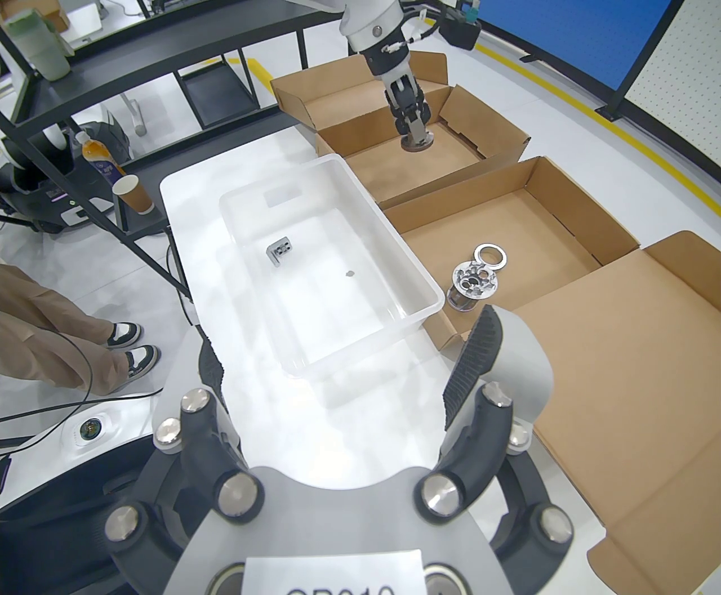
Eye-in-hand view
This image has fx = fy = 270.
Question: whats closer to the camera point (x=488, y=147) or point (x=424, y=325)
Tell me briefly.
Answer: Of point (x=488, y=147) and point (x=424, y=325), the shallower in depth is point (x=424, y=325).

Question: Point (x=258, y=276) and point (x=452, y=335): which one is nearer to the camera? Tell me briefly.
Answer: Checking point (x=258, y=276) against point (x=452, y=335), the one with less depth is point (x=452, y=335).

Question: Which is closer: point (x=283, y=388), point (x=475, y=216)? Tell me briefly.
Answer: Point (x=283, y=388) and point (x=475, y=216) differ in depth, and the closer of them is point (x=283, y=388).

Question: What depth does the camera see point (x=258, y=83) at? Tell me briefly.
Answer: The z-distance from the camera to point (x=258, y=83) is 211.4 centimeters.

Question: So how far is point (x=283, y=388) from point (x=258, y=83)? Tell me briefly.
Answer: The direct distance between point (x=283, y=388) and point (x=258, y=83) works out to 265.8 centimeters.

Question: If you measured straight from point (x=258, y=276) to point (x=452, y=335) with a ruler, what would you get? Tell me briefly.
Answer: The 3D distance between point (x=258, y=276) and point (x=452, y=335) comes to 30.0 centimeters.

